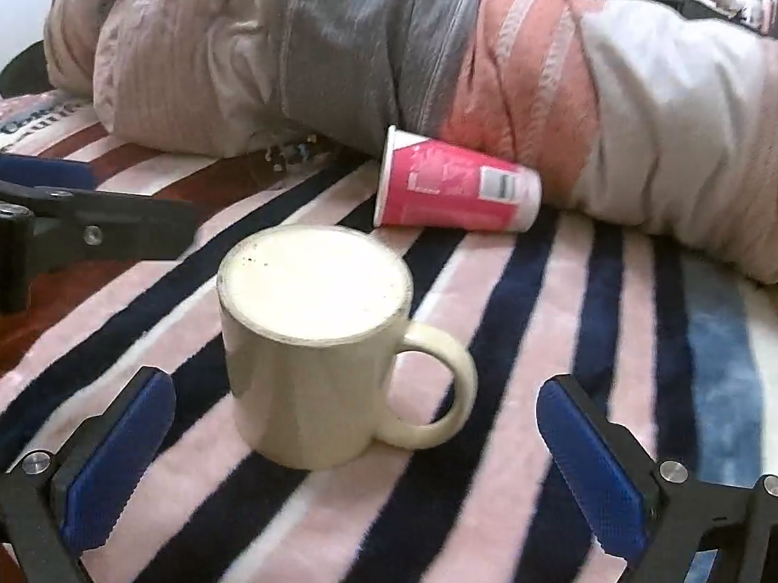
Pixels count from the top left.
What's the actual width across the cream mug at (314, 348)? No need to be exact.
Roughly 8 cm.
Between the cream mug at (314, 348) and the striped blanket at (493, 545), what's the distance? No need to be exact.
Around 13 cm.
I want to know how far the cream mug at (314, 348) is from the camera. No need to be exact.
The cream mug at (314, 348) sits about 15 cm away.
